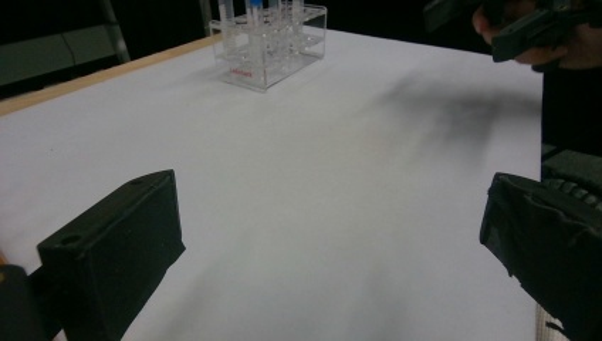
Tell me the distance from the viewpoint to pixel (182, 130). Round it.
Approximately 0.31 m.
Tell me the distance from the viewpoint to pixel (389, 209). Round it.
Approximately 0.23 m.
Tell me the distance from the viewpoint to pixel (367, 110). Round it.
Approximately 0.35 m.
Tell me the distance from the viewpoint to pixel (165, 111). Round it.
Approximately 0.35 m.
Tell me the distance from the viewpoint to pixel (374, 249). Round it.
Approximately 0.20 m.
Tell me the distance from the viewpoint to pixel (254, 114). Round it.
Approximately 0.34 m.
